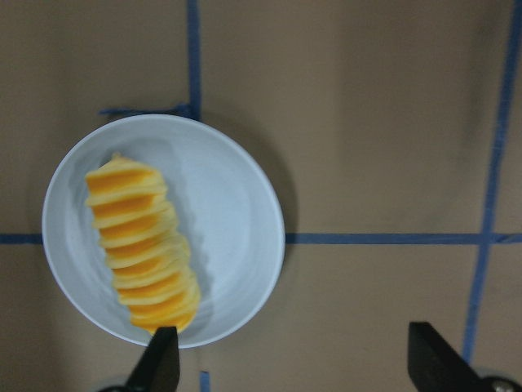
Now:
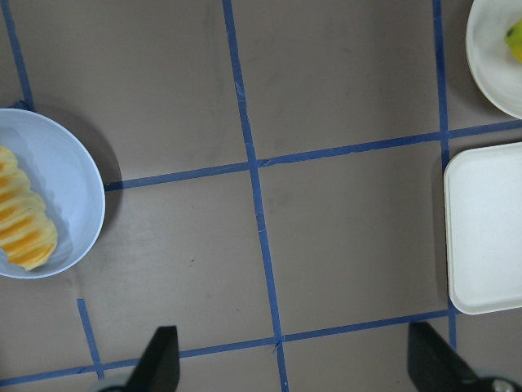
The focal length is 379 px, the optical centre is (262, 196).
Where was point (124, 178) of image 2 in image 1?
[301, 229]
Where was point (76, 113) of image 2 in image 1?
[256, 132]
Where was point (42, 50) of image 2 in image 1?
[228, 37]
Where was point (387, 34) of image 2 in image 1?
out of view
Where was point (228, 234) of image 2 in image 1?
hidden
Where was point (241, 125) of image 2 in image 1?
[484, 183]
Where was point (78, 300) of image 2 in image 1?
[204, 373]
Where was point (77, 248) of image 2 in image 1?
[222, 314]
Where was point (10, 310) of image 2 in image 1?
[112, 372]
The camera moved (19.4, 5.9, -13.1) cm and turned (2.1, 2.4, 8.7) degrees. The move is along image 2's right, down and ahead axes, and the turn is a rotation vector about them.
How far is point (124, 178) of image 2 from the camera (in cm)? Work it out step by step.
Match in image 1: (301, 229)
Lens distortion: small
Corrected for the turn = (301, 229) rotated by (-2.1, -2.4, -8.7) degrees = (291, 238)
Disparity in x = 291 − 124 = 167 px
Pixels from centre = 291 − 262 = 29 px
Depth = (focal length × move right − pixels from centre × move ahead) ÷ disparity = (379 × 19.4 − 29 × (-13.1)) ÷ 167 = (7352.6 − (-379.9)) ÷ 167 = 7732.5 ÷ 167 = 46.3 cm
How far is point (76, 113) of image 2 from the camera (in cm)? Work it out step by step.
Match in image 1: (256, 132)
Lens distortion: small
Corrected for the turn = (256, 132) rotated by (-2.1, -2.4, -8.7) degrees = (232, 149)
Disparity in x = 232 − 76 = 156 px
Pixels from centre = 232 − 262 = -30 px
Depth = (focal length × move right − pixels from centre × move ahead) ÷ disparity = (379 × 19.4 − (-30) × (-13.1)) ÷ 156 = (7352.6 − 393) ÷ 156 = 6959.6 ÷ 156 = 44.6 cm
